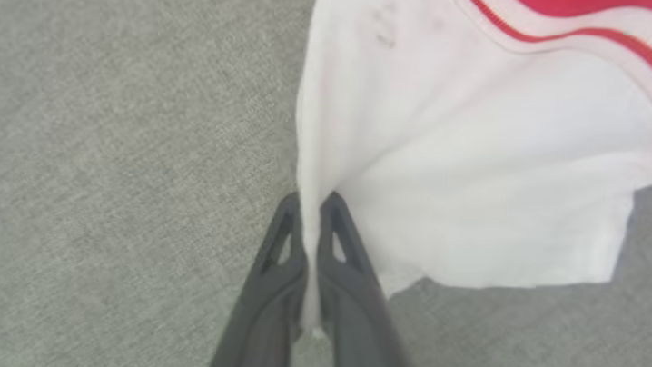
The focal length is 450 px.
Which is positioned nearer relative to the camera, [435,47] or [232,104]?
[435,47]

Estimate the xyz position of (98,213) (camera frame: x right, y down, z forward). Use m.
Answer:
(-0.081, 0.011, 0.159)

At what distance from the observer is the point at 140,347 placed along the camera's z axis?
0.495 ft

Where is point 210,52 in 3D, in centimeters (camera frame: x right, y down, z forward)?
(-4.3, -4.9, 16.5)

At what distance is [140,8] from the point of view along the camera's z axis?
17.2 cm

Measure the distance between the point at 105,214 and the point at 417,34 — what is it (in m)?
0.12

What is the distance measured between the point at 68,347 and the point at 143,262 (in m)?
0.04

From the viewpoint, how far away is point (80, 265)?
157 mm

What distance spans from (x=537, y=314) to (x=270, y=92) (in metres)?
0.12

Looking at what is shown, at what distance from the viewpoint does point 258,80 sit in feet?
0.53

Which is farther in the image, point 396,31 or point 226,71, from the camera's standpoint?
point 226,71

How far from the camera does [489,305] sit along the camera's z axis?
145mm

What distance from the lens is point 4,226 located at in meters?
0.16

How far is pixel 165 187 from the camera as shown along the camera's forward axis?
0.518 feet

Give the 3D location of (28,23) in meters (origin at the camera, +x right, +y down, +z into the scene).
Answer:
(-0.121, -0.065, 0.177)

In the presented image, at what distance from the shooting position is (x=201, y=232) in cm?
15.4

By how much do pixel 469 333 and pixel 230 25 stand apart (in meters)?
0.14

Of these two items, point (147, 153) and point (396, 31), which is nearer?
point (396, 31)

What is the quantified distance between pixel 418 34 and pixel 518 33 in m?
0.03

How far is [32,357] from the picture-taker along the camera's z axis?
0.15m

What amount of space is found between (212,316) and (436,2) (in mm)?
127
